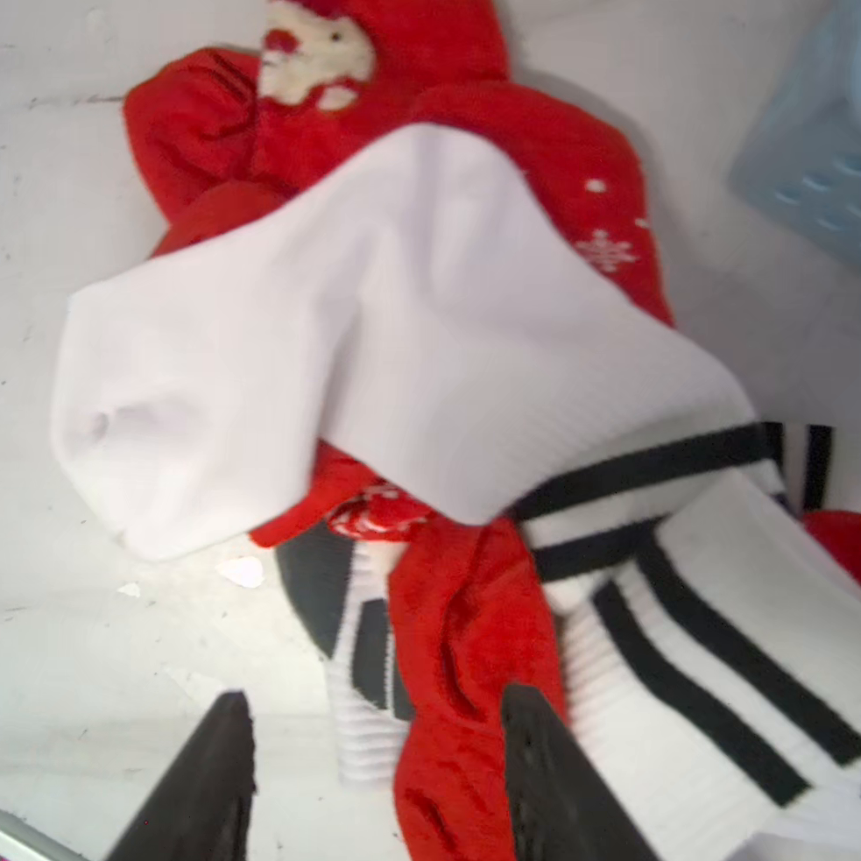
<question>which is closer to the gripper's fingertips, the Santa sock seen at column 314, row 54 or the banded sock seen at column 723, row 654? give the object's name.</question>
<answer>The banded sock.</answer>
<question>To end up at the Santa sock seen at column 314, row 54, should the red sock seen at column 453, row 628 be nudged left or right?</question>
<answer>Left.</answer>
<question>The Santa sock seen at column 314, row 54 stays where it is. Does the red sock seen at column 453, row 628 need to move up or down in the image to get there?</question>
<answer>Up.</answer>
<question>Going by the photo, to move the banded sock seen at column 723, row 654 to where the plain white sock seen at column 361, row 328 is, would you go right or left?</question>
<answer>Left.</answer>
<question>Should the gripper move up or down in the image if it needs to get away from the plain white sock seen at column 361, row 328?</question>
<answer>Down.</answer>
